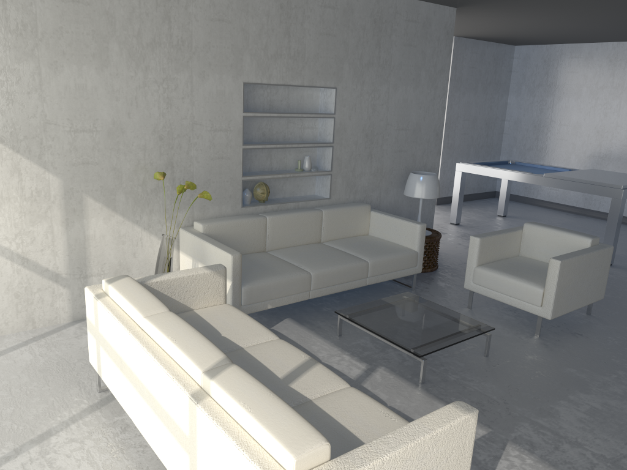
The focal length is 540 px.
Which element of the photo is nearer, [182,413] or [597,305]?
[182,413]

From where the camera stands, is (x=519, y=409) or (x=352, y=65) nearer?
(x=519, y=409)

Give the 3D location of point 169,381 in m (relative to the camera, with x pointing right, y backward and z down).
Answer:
(-0.53, -2.00, 0.54)

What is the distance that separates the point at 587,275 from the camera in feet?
13.1

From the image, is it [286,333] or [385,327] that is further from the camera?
[286,333]

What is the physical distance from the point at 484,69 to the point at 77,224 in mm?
6869

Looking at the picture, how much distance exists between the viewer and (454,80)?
8092 mm

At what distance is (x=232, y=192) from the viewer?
433cm

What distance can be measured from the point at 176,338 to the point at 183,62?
2376mm

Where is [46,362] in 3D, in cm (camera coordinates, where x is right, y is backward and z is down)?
(-159, -322, 76)

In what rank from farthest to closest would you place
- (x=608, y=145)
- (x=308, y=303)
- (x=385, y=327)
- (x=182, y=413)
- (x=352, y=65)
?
(x=608, y=145) → (x=352, y=65) → (x=308, y=303) → (x=385, y=327) → (x=182, y=413)

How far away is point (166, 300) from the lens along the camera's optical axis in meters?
3.05

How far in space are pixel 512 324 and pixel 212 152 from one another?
2618 millimetres

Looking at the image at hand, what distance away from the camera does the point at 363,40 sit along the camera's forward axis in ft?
15.7

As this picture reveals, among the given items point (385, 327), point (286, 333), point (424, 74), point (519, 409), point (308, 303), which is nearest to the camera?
point (519, 409)

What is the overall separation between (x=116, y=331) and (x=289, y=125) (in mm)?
2778

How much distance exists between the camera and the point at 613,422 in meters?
2.90

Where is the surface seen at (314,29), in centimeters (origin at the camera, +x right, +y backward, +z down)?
(1, -445, -168)

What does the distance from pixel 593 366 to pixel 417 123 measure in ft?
9.41

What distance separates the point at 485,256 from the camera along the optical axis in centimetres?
431

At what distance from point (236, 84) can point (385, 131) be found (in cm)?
167

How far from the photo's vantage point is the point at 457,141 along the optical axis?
8456mm

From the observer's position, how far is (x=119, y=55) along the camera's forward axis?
357 cm
